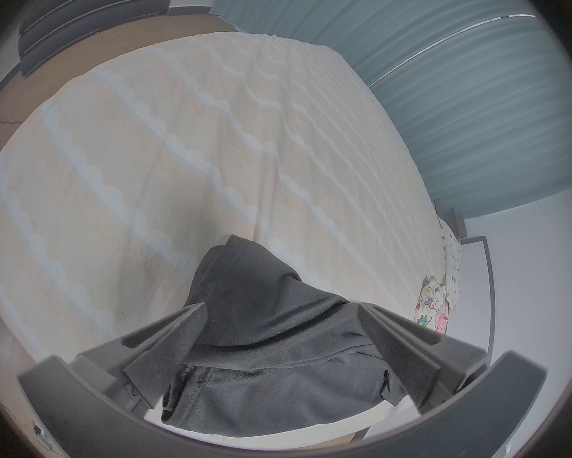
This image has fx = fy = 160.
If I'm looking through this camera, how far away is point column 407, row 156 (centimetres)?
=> Roughly 79.6 centimetres.
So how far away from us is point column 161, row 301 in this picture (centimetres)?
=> Roughly 9.9 centimetres.
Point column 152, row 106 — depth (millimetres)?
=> Roughly 111 millimetres.
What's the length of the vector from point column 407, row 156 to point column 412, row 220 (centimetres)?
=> Roughly 54.4 centimetres.
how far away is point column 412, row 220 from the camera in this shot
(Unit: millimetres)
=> Roughly 520 millimetres.
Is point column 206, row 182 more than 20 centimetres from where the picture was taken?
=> No.
